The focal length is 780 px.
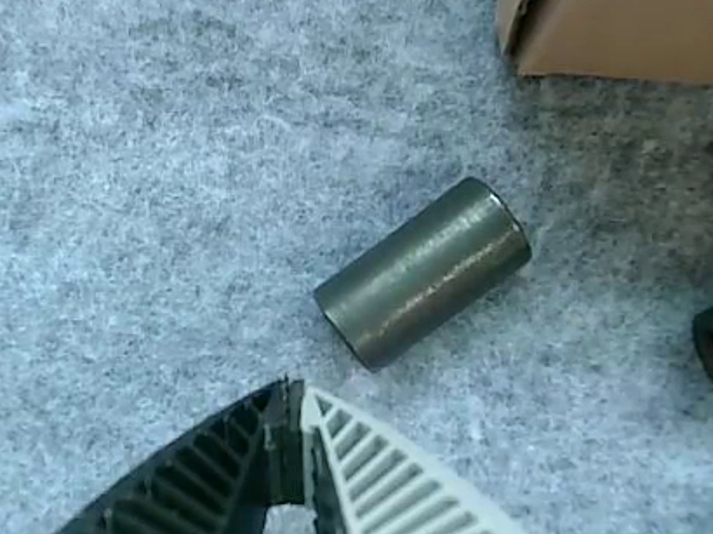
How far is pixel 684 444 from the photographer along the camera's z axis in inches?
5.33

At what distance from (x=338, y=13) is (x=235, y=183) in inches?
1.42

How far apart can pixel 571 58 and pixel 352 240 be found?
0.153 feet

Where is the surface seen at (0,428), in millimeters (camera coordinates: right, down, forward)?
(-64, 29, 138)

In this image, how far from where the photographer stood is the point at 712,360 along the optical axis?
13.4cm

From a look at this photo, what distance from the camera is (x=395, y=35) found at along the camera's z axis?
142 millimetres

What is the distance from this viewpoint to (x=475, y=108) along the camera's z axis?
14.1cm

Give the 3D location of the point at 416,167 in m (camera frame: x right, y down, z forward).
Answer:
(0.011, -0.018, 0.140)

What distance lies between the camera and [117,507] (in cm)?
9.4

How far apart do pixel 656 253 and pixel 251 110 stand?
0.08 m

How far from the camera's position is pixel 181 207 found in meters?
0.14

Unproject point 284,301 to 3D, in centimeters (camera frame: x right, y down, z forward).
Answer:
(-1.3, 0.6, 13.9)

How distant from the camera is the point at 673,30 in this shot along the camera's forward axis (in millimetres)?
110

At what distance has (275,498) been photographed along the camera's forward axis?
117 mm

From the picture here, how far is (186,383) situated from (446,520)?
61mm

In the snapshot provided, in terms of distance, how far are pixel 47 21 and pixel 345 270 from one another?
2.89 inches

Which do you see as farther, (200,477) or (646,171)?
(646,171)

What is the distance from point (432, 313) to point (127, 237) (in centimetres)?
5.7

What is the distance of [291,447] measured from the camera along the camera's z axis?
0.388 feet

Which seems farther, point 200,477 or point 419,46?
point 419,46

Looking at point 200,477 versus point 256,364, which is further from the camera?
point 256,364
